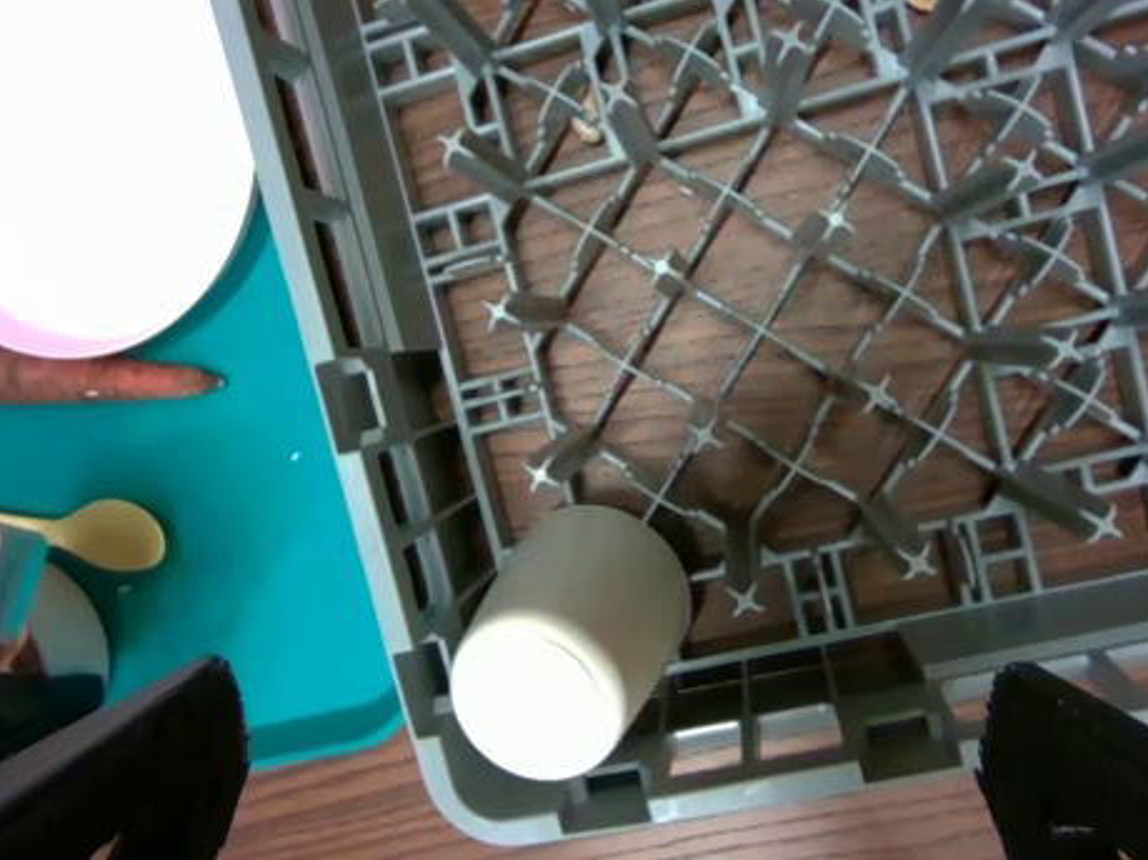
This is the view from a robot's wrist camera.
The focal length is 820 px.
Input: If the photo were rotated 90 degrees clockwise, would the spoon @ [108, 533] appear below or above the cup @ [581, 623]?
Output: above
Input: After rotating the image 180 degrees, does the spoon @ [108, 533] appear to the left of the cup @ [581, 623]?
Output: no
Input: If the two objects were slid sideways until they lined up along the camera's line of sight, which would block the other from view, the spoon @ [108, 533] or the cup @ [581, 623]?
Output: the cup
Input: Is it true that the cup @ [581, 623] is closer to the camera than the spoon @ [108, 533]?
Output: yes
